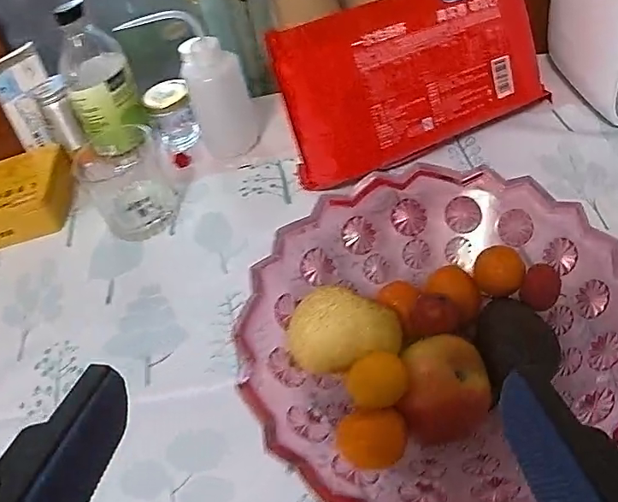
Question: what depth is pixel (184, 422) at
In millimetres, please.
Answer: 375

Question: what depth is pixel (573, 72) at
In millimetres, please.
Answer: 529

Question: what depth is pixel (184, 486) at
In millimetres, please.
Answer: 342

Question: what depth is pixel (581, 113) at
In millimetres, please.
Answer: 530

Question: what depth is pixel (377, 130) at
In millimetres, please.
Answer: 466

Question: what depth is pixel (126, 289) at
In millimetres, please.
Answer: 467

